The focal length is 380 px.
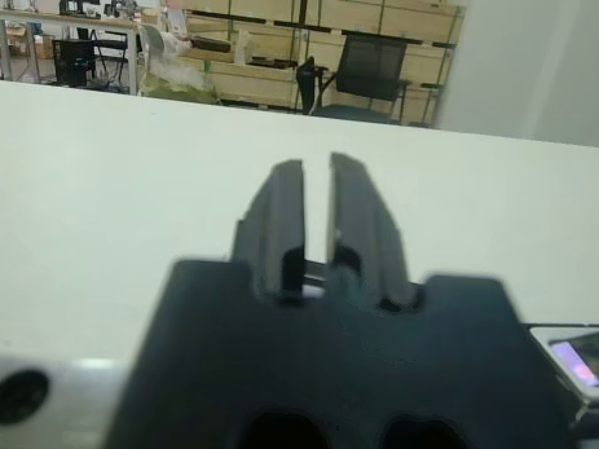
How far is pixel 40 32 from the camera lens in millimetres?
3004

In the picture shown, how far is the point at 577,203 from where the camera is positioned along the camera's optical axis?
16.51 inches

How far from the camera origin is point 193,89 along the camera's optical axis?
2.14 meters

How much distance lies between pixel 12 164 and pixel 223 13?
2434 mm

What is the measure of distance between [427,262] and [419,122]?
2.54 m

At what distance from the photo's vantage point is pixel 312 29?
7.864 feet

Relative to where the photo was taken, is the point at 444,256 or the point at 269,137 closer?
the point at 444,256

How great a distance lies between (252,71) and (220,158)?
2.22m

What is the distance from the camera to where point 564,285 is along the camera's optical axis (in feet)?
0.89

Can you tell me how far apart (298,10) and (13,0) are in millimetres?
2068

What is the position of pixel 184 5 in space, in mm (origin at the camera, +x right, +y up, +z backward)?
(-737, 1399, -2371)

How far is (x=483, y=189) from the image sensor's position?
0.43 metres

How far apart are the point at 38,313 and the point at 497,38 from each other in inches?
108.68

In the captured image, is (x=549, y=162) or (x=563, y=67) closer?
(x=549, y=162)

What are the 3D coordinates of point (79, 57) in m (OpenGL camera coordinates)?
(-1.693, 1.286, -2.902)

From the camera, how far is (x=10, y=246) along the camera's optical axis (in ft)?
0.81

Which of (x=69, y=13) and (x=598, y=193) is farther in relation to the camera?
(x=69, y=13)

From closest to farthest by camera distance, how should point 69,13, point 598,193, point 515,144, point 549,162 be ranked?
1. point 598,193
2. point 549,162
3. point 515,144
4. point 69,13

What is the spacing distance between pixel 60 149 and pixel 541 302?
0.45m

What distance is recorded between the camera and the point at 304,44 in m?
2.44

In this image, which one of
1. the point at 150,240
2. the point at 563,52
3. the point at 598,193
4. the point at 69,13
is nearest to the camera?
the point at 150,240

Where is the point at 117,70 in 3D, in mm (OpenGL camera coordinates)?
(-1464, 1238, -3030)

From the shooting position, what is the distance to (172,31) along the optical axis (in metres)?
2.30
